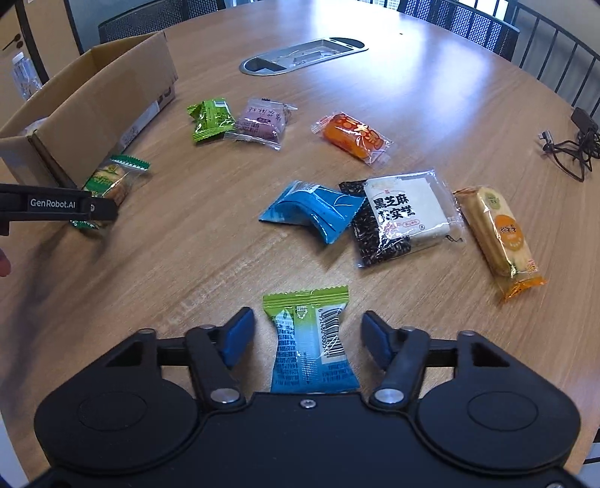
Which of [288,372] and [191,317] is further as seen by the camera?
[191,317]

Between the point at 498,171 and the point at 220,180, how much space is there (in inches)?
11.34

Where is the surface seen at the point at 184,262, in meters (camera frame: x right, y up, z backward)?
(-0.087, -0.010, -0.187)

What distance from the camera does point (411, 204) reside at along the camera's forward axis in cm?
18.9

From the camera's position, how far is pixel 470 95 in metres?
0.339

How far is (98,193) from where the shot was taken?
7.65 inches

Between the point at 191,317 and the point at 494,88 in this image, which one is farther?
the point at 494,88

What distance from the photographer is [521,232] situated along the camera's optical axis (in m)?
0.177

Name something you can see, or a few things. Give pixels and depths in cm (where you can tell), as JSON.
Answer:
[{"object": "green-and-blue barcode packet", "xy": [311, 342], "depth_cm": 13.4}, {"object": "black cable", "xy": [573, 146]}]

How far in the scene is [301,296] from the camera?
15.0cm

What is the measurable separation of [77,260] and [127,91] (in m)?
0.176

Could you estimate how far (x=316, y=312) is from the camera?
0.143 meters

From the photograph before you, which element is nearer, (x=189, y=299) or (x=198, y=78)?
(x=189, y=299)

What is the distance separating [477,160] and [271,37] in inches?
17.45

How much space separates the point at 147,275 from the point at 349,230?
5.99 inches

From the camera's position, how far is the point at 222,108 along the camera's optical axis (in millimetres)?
253

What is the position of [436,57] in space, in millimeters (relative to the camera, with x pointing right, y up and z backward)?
(256, 378, -416)

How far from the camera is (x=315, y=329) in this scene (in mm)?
138
